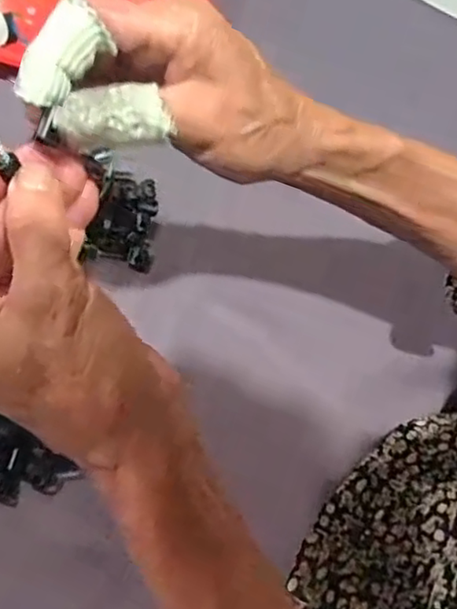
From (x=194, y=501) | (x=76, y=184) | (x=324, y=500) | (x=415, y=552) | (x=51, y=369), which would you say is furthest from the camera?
(x=324, y=500)

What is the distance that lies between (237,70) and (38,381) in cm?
13.7

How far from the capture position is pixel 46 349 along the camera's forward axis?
196 millimetres

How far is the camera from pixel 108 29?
0.731 feet

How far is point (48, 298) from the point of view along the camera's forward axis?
0.20m

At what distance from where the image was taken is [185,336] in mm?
423

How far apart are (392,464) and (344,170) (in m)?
0.19

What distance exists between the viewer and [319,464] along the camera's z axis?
1.318ft

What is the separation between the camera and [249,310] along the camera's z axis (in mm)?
437

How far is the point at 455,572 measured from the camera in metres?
0.31

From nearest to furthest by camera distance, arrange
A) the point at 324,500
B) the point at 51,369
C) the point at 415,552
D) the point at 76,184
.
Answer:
the point at 51,369 → the point at 76,184 → the point at 415,552 → the point at 324,500

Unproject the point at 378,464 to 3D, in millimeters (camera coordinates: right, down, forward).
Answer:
(90, 97, 386)

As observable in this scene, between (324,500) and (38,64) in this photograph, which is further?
(324,500)

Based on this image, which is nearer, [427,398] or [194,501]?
[194,501]

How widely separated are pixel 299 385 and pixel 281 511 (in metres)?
0.08

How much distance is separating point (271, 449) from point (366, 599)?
10.2 centimetres

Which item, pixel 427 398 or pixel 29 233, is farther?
pixel 427 398

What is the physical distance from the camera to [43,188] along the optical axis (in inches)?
8.71

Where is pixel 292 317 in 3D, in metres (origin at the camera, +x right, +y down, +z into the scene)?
(0.044, 0.009, 0.440)

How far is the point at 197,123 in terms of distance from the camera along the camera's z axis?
235 mm

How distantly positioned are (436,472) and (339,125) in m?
0.22

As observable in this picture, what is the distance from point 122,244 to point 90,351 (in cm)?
24.1

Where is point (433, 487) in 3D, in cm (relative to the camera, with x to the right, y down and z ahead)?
(12.1, 10.8, 37.9)
